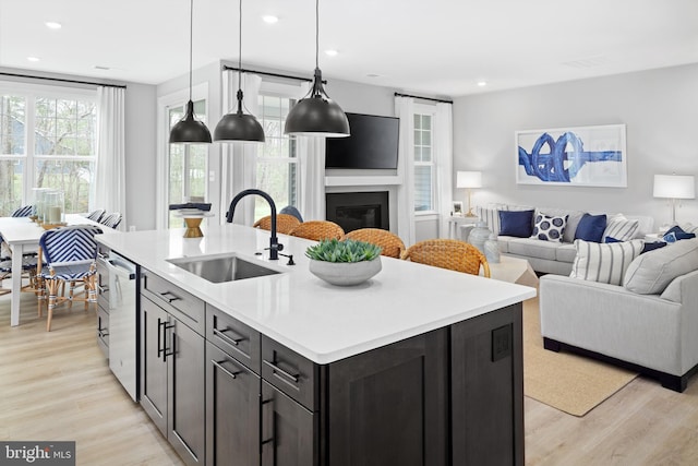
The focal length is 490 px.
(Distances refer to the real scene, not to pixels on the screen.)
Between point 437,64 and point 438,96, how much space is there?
2.21 m

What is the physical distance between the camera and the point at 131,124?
6.79m

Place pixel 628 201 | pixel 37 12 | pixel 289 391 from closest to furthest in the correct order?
1. pixel 289 391
2. pixel 37 12
3. pixel 628 201

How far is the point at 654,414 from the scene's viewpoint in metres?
2.71

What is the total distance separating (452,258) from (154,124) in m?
5.74

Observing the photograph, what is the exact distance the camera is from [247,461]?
1.62m

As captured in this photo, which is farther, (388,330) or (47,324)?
(47,324)

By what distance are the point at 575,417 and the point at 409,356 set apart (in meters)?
1.71

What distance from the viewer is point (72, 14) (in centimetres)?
403

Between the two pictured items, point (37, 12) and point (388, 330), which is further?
point (37, 12)

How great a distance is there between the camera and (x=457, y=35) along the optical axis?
15.0 feet

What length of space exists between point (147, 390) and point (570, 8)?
403 centimetres

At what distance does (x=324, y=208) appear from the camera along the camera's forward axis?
6.42m

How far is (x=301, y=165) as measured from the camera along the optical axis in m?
6.19

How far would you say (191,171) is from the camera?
6434mm

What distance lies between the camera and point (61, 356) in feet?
11.7

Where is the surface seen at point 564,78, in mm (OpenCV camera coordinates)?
(2873, -2066, 6512)

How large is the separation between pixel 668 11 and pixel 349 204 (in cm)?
412

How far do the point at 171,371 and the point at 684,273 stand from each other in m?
3.06

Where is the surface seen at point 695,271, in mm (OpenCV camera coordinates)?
(2216, 244, 3125)

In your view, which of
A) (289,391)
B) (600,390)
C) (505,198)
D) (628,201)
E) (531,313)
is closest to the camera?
(289,391)

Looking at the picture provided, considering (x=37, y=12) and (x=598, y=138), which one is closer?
(x=37, y=12)

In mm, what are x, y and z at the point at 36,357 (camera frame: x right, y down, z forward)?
(-2272, 904, 3551)
